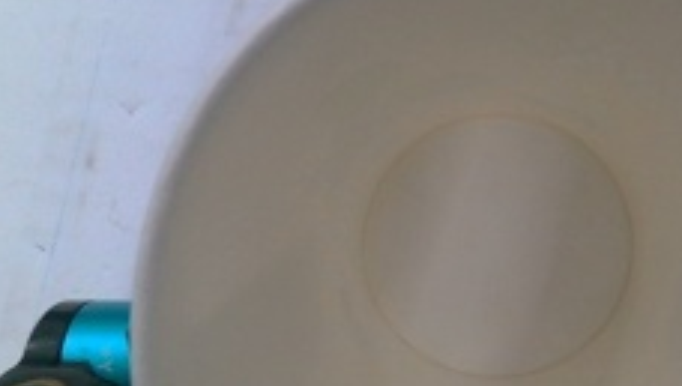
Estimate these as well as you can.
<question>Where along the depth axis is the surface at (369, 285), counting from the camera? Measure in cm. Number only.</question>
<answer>10.4</answer>
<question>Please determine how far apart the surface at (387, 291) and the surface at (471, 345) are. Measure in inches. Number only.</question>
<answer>0.7</answer>
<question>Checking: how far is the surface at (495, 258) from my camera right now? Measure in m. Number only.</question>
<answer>0.103</answer>
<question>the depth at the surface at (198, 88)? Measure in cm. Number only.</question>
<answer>20.6</answer>
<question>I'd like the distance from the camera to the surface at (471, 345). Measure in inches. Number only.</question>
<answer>4.1</answer>
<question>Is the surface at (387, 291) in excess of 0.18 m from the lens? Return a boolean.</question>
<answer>false</answer>
